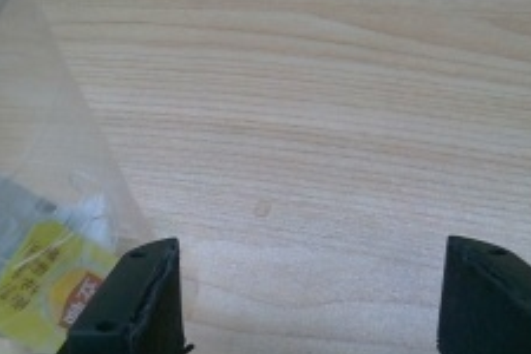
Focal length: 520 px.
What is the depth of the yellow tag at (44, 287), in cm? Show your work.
Physical size ≈ 2.7 cm
Edges: (12, 337), (78, 236)
Apparent size = √((78 - 12)² + (337 - 236)²) = 121 px
Depth = focal length · physical size / apparent size = 520 · 2.7 / 121 = 11.6 cm
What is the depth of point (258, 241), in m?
0.145
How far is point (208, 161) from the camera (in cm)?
16.2
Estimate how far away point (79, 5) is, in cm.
21.7
